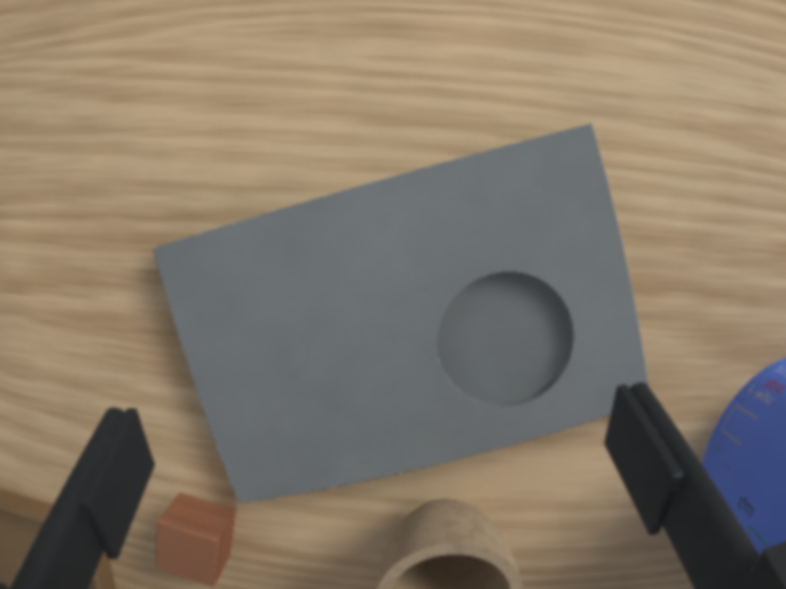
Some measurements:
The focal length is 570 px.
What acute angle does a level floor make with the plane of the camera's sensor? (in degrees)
9 deg
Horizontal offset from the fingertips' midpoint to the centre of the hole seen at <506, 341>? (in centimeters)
4.4 centimetres
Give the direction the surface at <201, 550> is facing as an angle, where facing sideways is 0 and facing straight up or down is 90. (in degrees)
90 deg
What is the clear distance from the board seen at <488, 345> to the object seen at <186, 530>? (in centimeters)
1.1 centimetres
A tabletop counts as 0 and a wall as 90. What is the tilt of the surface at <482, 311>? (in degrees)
0 deg
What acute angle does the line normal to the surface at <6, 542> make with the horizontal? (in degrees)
90 deg
